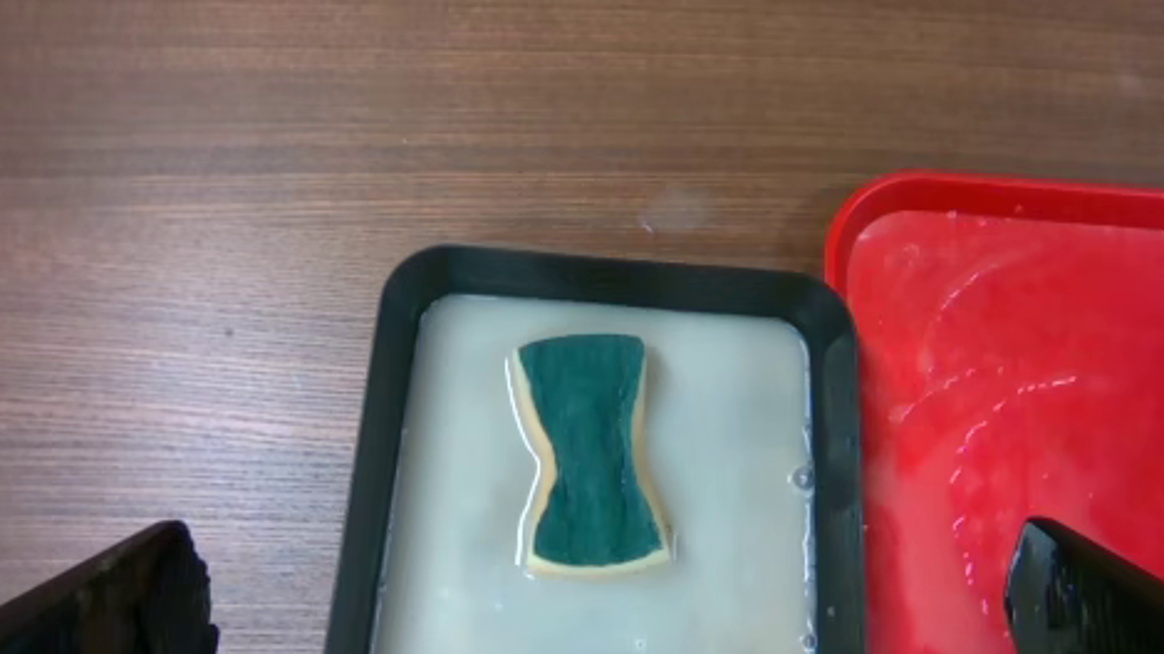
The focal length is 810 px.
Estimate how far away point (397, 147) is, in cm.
38.3
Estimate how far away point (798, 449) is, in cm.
33.6
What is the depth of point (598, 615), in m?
0.31
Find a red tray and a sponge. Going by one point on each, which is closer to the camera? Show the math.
Red tray: at (1133, 340), depth ≈ 35.9 cm
Sponge: at (593, 528), depth ≈ 29.7 cm
Depths: 29.7 < 35.9
Closer: sponge
